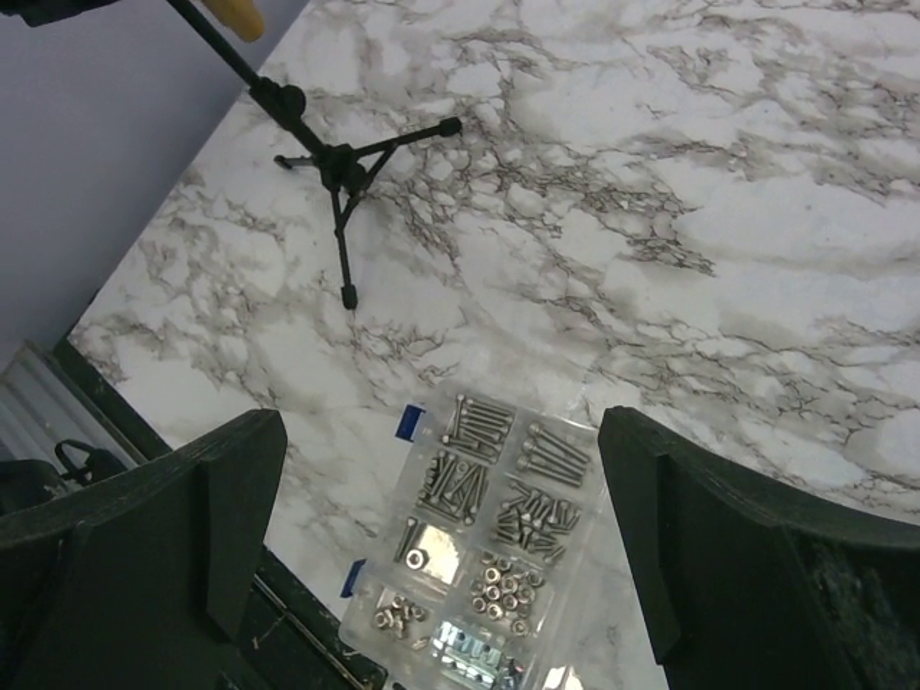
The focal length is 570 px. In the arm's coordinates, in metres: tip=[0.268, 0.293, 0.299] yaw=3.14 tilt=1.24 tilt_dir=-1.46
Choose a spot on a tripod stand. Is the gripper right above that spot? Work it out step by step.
Tripod stand: pixel (342, 173)
Where the gripper would land: (580, 501)
Error right in the image ≈ -0.174 m
Error up in the image ≈ 0.278 m
Image right, in the arm's axes = (cos(yaw), sin(yaw)) = (cos(3.14), sin(3.14)) = (-1.000, 0.002)
Image up, in the arm's axes = (-sin(yaw), cos(yaw)) = (-0.002, -1.000)
Move = error right × image right + error up × image up = -0.174 × (-1.000, 0.002) + 0.278 × (-0.002, -1.000) = (0.173, -0.278) m
New position = tip + move = (0.268, 0.293) + (0.173, -0.278) = (0.441, 0.015) m
Length of the move = √(0.173² + (-0.278)²) = 0.327 m
Lined up (within 0.02 m)? 0.327 ≥ 0.02, so no
